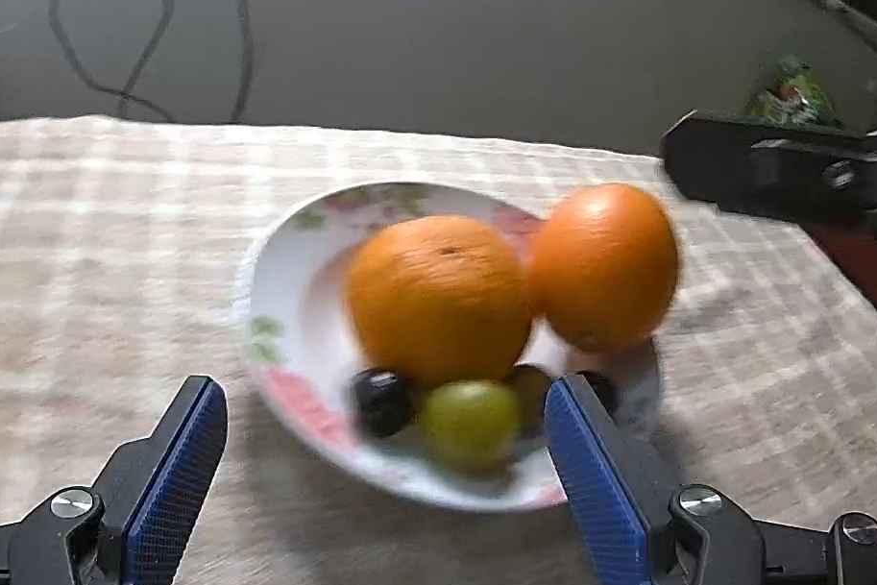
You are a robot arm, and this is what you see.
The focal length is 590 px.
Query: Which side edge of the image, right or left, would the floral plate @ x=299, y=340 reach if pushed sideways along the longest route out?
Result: right
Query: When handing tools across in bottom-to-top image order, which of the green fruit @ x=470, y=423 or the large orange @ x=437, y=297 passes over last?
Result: the large orange
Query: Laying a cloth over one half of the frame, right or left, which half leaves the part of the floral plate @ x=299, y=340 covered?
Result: left
